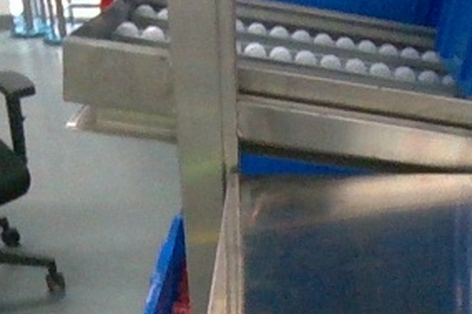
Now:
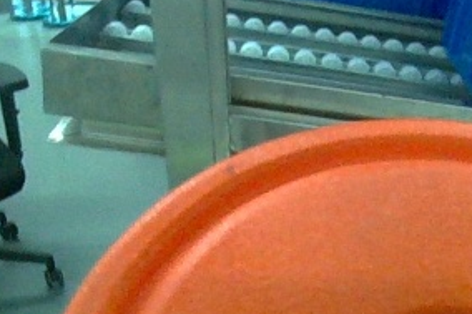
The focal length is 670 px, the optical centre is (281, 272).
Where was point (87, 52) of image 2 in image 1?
[105, 44]
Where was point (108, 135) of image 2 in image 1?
[122, 123]
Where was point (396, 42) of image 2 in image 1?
[391, 47]
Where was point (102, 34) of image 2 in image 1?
[115, 33]
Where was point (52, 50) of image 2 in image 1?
[73, 42]
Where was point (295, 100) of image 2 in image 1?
[297, 91]
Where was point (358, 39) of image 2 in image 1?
[355, 43]
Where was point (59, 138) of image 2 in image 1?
[75, 126]
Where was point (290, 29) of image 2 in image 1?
[290, 33]
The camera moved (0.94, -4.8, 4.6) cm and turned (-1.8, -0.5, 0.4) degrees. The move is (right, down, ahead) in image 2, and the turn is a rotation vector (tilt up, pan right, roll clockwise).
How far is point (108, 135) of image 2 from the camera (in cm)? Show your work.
Same point in image 1: (122, 123)
Lens distortion: small
Without the rotation = (122, 123) rotated by (1.8, 0.5, -0.4) degrees = (126, 102)
Parallax in y = 102 - 135 = -33 px
Pixels from centre = 102 - 272 = -170 px
Depth = (focal length * move down - pixels from centre * move ahead) / parallax = (670 * (-4.8) - (-170) * 4.6) / (-33) = (-3216 - (-782)) / (-33) = -2434 / (-33) = 73.8 cm
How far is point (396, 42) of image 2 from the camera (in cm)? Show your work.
Same point in image 1: (391, 47)
Lens distortion: small
Without the rotation = (391, 47) rotated by (1.8, 0.5, -0.4) degrees = (397, 22)
Parallax in y = 22 - 42 = -20 px
Pixels from centre = 22 - 272 = -250 px
Depth = (focal length * move down - pixels from centre * move ahead) / parallax = (670 * (-4.8) - (-250) * 4.6) / (-20) = (-3216 - (-1150)) / (-20) = -2066 / (-20) = 103.3 cm
